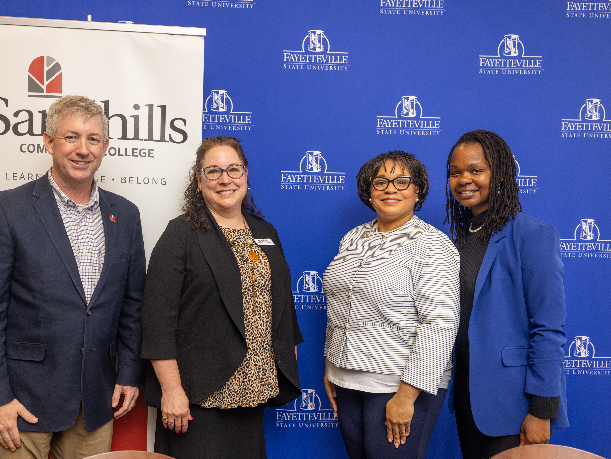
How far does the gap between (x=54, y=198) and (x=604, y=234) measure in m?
2.90

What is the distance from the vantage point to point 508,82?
92.2 inches

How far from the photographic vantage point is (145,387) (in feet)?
5.15

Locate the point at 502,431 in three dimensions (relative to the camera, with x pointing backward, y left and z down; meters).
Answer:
(-1.48, -0.73, 0.75)

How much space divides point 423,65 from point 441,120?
334 millimetres

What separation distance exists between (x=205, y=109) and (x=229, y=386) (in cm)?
151

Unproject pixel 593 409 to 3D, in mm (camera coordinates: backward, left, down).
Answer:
(-2402, -1725, 1078)

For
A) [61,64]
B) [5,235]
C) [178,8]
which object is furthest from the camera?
[178,8]

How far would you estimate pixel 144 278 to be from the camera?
170cm

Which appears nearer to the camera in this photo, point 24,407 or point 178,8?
point 24,407

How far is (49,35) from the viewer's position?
5.85 feet

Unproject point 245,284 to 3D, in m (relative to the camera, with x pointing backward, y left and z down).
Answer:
(-1.52, 0.23, 0.21)

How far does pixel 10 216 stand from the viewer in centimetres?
139

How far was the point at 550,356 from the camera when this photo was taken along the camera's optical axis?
4.62ft

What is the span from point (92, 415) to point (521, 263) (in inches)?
68.8

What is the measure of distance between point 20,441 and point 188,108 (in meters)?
1.52

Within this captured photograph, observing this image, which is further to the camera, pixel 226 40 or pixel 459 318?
pixel 226 40

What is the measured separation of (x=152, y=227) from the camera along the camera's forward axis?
190cm

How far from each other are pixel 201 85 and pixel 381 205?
1060 mm

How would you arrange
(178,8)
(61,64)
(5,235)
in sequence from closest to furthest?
(5,235)
(61,64)
(178,8)

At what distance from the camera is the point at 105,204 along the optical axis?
1.61 metres

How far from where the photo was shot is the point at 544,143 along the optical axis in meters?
2.37

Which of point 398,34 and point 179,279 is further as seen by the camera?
point 398,34
